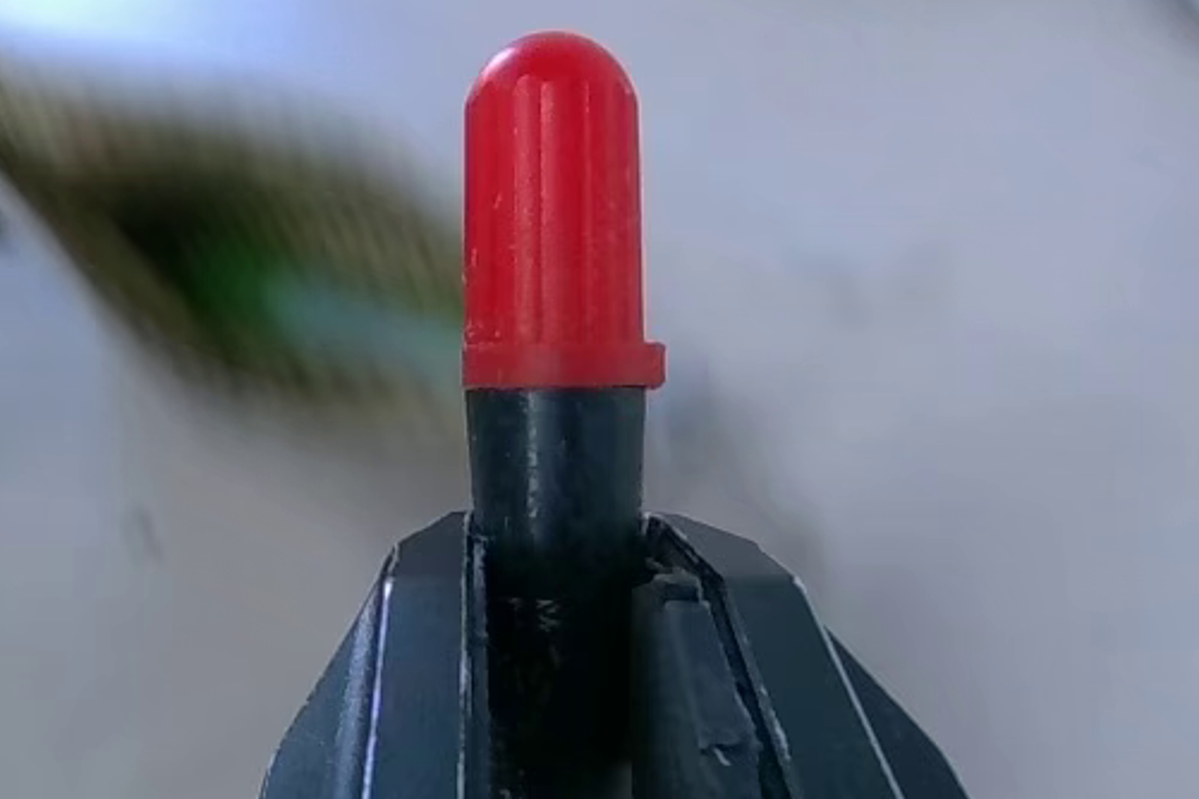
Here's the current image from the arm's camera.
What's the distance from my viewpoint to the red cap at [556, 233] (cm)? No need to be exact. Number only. 8
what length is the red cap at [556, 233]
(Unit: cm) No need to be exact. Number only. 3
